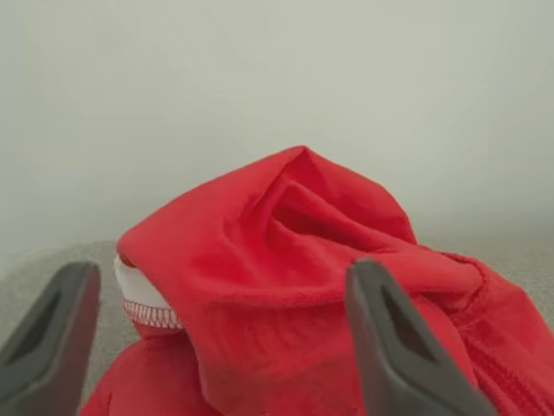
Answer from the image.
Find the depth of the surface at (140, 108). [cm] Measured from the camera, the surface at (140, 108) is 45.9 cm away.
Need depth of the surface at (3, 23) from the camera. [cm] In this image, the depth of the surface at (3, 23) is roughly 40.5 cm.
What's the depth to the surface at (144, 127) in cm? The image puts the surface at (144, 127) at a depth of 46.9 cm.
How far away does the surface at (475, 65) sit from the point where this was shot in cm? The distance between the lens and the surface at (475, 65) is 48.8 cm.
How far into the scene is the surface at (209, 160), counting from the camera in cm? Looking through the camera, the surface at (209, 160) is about 49.7 cm away.
